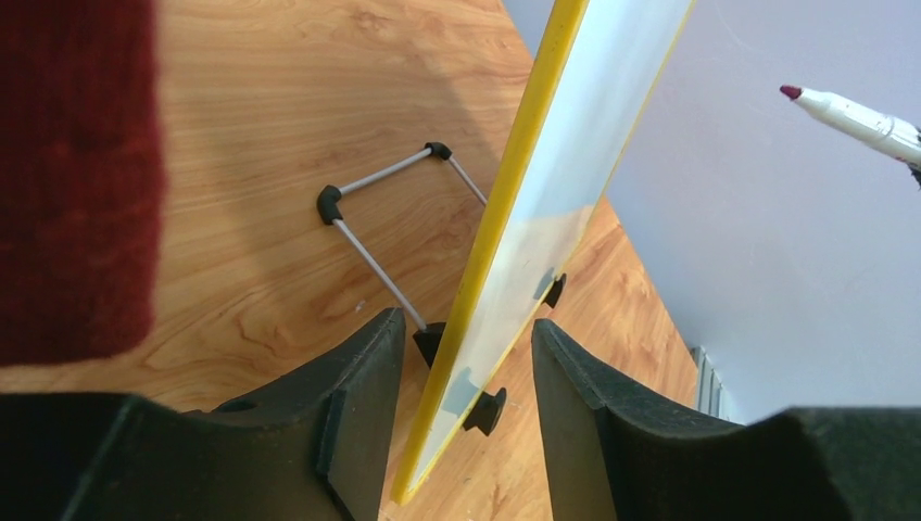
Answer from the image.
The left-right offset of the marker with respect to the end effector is 12.3 centimetres right.
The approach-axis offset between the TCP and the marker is 3.7 centimetres.
